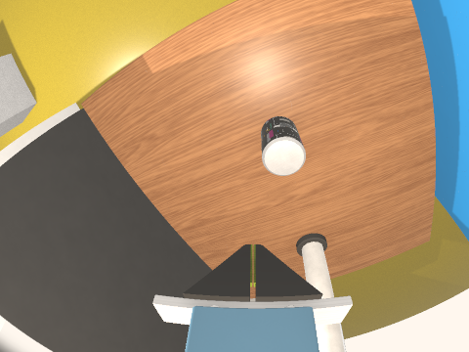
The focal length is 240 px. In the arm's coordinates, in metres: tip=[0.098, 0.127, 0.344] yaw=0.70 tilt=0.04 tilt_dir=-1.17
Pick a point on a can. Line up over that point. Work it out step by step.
Can: pixel (281, 147)
Spot straight below the gripper: (255, 95)
Gap right in the picture ≈ 0.043 m
Gap up in the picture ≈ -0.056 m
Picture right, in the arm's axes = (cos(yaw), sin(yaw)) = (cos(0.70), sin(0.70)) = (0.765, 0.644)
Picture up, in the arm's axes = (-sin(yaw), cos(yaw)) = (-0.644, 0.765)
Move = gap right × picture right + gap up × picture up = 0.043 × (0.765, 0.644) + (-0.056) × (-0.644, 0.765) = (0.069, -0.015) m
New position = tip + move = (0.098, 0.127) + (0.069, -0.015) = (0.167, 0.112) m
Distance to move = √(0.069² + (-0.015)²) = 0.071 m
Lined up before moving (within 0.02 m)? 0.071 ≥ 0.02, so no
